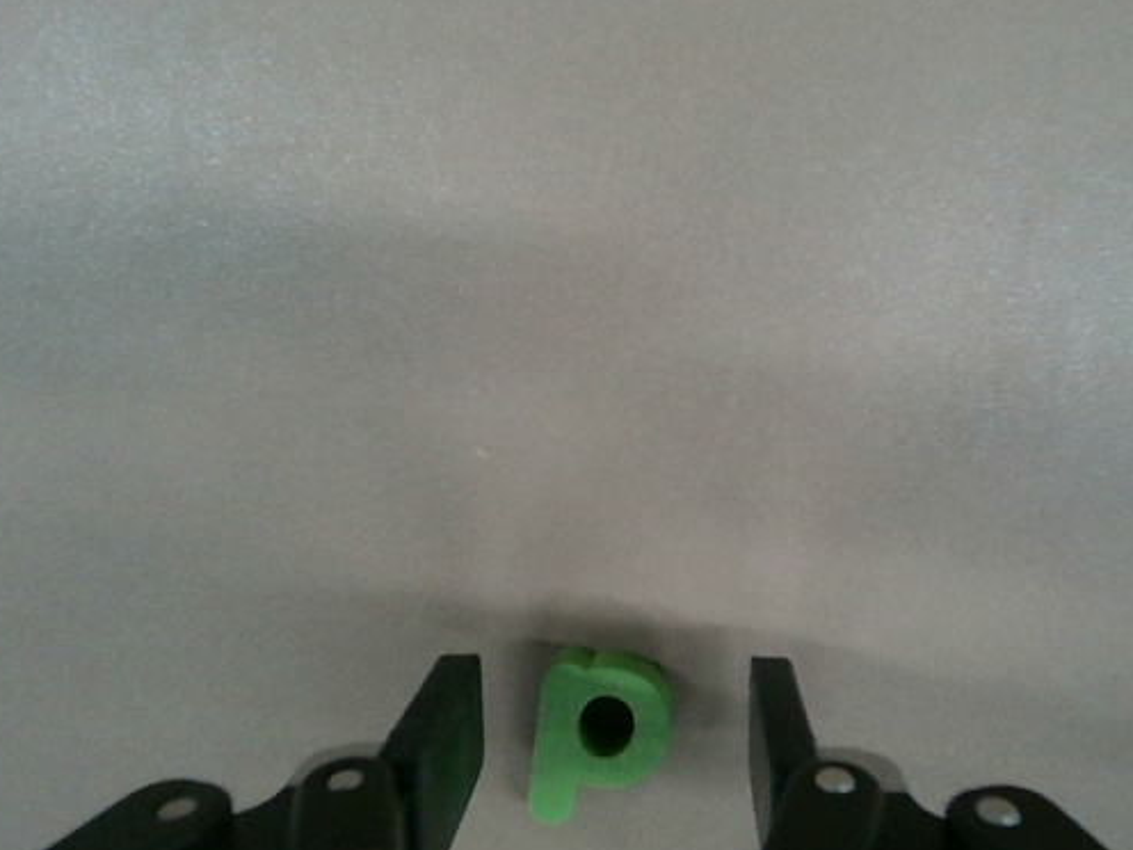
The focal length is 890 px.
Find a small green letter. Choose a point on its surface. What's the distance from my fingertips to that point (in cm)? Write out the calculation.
Where the fingertips would meet: pixel (611, 735), depth ≈ 16.4 cm
Small green letter: pixel (606, 700), depth ≈ 16.4 cm
Ahead = object depth - fingertip depth = 16.4 - 16.4 = 0.0 cm
Right of the fingertips ≈ -0.1 cm
Down from the fingertips ≈ -0.7 cm
Straight-line distance = √(ahead² + right² + down²) = √(0.0² + (-0.1)² + (-0.7)²) = 0.7 cm
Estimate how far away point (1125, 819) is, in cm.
16.9
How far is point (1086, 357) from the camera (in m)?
0.158
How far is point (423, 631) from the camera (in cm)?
16.4
